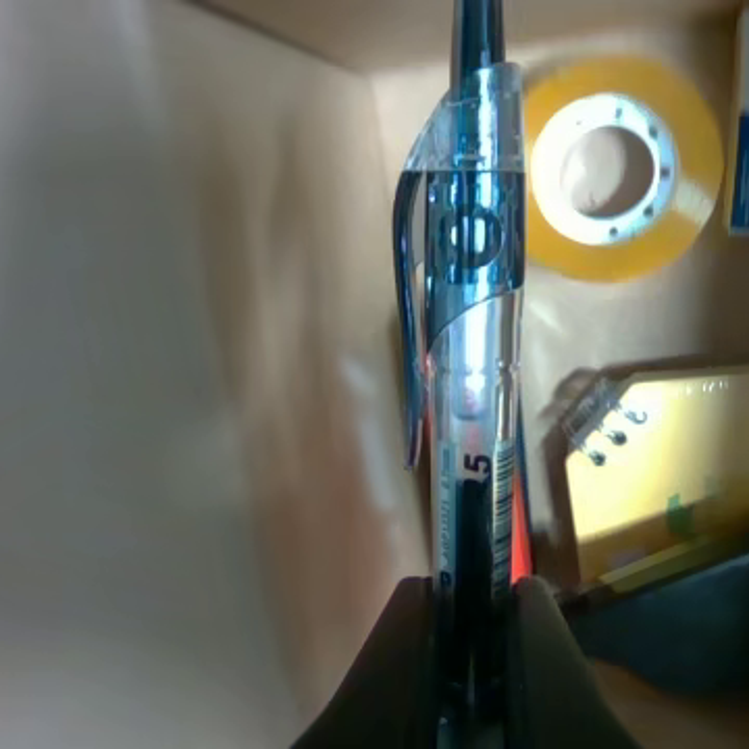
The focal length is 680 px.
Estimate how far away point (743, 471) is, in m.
0.185
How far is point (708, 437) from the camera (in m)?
0.184
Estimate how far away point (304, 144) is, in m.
0.153
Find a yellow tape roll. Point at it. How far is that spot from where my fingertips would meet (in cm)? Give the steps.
Where the fingertips would meet: at (460, 614), depth ≈ 9.5 cm
Yellow tape roll: at (612, 92), depth ≈ 16.3 cm
Forward = object depth - fingertip depth = 16.3 - 9.5 = 6.8 cm
Right of the fingertips ≈ 3.6 cm
Down from the fingertips ≈ -10.2 cm
Distance = sqrt(forward^2 + right^2 + down^2) = sqrt(6.8^2 + 3.6^2 + (-10.2)^2) = 12.8 cm
